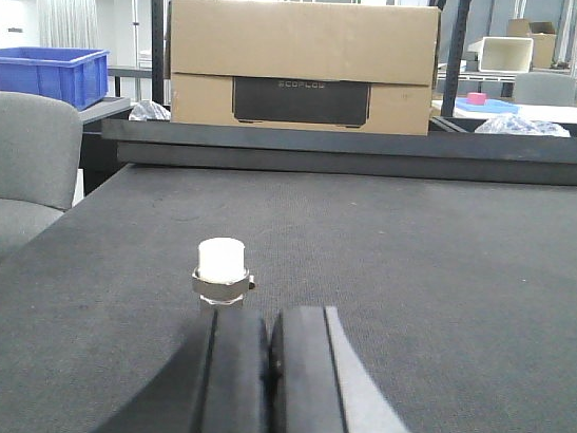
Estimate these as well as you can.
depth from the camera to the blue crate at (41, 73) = 54.2 inches
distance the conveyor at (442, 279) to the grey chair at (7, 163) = 37.7 inches
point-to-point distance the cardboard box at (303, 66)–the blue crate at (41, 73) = 34.3 inches
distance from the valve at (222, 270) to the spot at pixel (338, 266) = 8.2 inches
